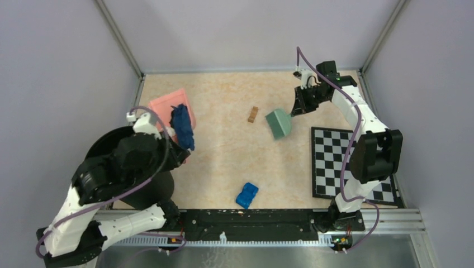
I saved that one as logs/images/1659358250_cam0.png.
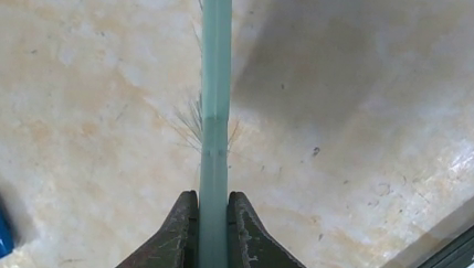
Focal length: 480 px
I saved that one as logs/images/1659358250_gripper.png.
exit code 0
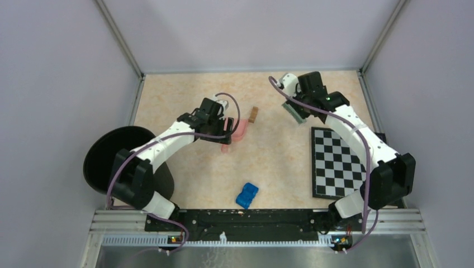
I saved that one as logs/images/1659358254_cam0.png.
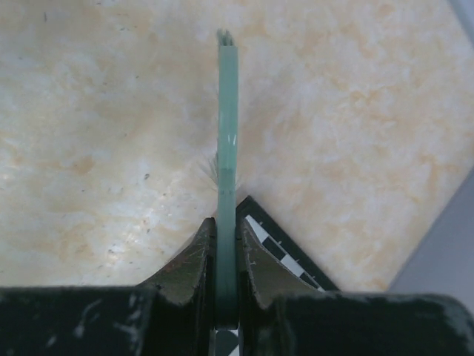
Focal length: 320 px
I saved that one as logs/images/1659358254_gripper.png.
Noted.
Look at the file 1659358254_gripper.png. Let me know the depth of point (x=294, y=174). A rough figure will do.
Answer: About 37 cm.
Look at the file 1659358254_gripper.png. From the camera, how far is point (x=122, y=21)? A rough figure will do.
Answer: It's roughly 28 cm from the lens.
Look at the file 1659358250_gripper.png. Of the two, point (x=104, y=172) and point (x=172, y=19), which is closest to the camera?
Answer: That would be point (x=172, y=19).
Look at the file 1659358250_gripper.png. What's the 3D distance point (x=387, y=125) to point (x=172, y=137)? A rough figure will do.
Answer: Roughly 14 cm in a straight line.
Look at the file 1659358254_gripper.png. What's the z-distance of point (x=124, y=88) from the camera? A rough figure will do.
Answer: That's 29 cm.
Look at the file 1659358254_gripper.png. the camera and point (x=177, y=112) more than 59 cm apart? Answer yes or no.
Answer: No
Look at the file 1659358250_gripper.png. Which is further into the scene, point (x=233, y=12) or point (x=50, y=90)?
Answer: Point (x=50, y=90) is the more distant one.
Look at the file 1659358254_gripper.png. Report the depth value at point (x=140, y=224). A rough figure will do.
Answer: Its depth is about 32 cm.
